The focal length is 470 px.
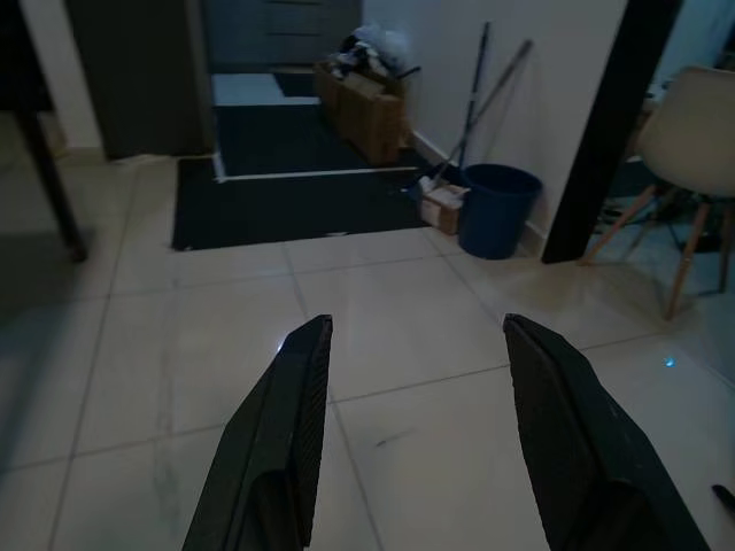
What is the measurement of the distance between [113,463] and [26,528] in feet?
0.501

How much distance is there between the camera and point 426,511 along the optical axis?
0.876 metres

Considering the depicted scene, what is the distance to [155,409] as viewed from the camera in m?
1.020

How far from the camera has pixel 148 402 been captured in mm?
1033

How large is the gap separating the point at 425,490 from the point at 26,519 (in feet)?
2.363

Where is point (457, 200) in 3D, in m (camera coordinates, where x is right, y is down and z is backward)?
(0.327, -0.257, -1.706)

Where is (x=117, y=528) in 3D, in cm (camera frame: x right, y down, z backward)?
(-44.2, 45.6, -82.6)

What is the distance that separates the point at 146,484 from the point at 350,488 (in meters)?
0.387

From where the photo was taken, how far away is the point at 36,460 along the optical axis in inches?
35.95

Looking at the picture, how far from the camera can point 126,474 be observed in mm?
898

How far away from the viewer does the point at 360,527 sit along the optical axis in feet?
2.779

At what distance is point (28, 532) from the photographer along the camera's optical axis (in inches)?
32.25

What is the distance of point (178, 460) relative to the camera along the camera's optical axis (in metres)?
0.927

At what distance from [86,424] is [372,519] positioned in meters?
0.626

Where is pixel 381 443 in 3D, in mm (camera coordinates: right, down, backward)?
(29, 363, -984)

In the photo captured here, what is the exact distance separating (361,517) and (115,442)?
0.519 metres

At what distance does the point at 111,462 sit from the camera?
917mm

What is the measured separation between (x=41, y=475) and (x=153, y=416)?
0.689 feet
